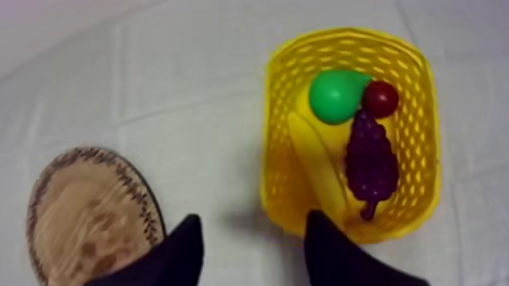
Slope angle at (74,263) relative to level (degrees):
2
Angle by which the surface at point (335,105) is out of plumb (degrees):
62
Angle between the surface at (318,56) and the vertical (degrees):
11
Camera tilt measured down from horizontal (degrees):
75
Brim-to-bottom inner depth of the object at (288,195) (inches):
4.0
